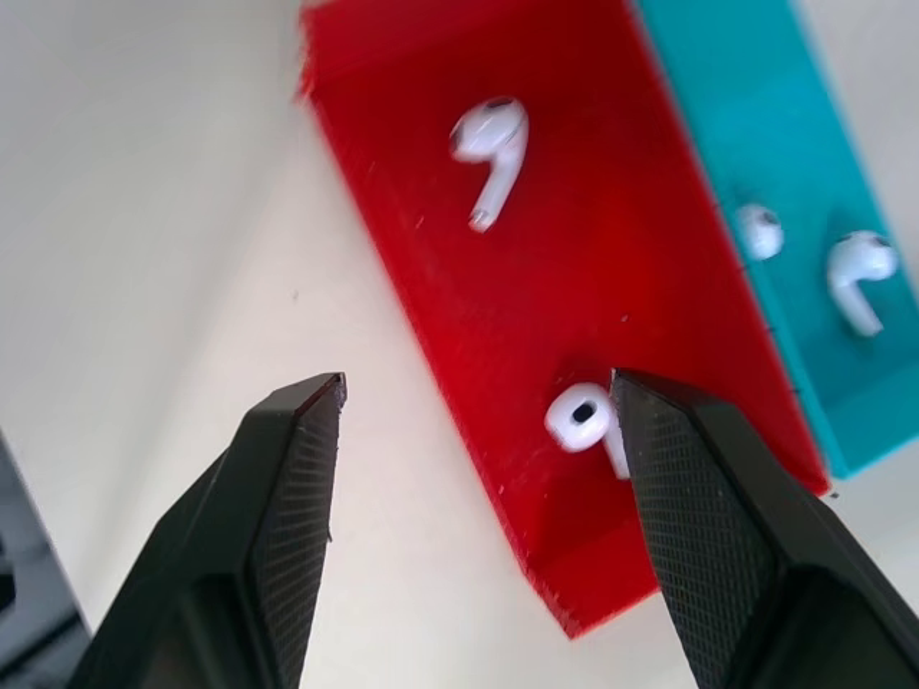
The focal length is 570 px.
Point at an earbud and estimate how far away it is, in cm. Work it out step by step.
Location: (490, 135)
Opposite edges: (481, 104), (506, 200)
Size in pixels = sqrt((506 - 481)^2 + (200 - 104)^2) = 99 px
Physical size ≈ 3.2 cm
Distance from the camera = focal length * physical size / size in pixels = 570 * 3.2 / 99 = 18.4 cm
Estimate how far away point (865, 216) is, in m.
0.222
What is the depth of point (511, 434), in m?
0.200
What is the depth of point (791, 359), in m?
0.196
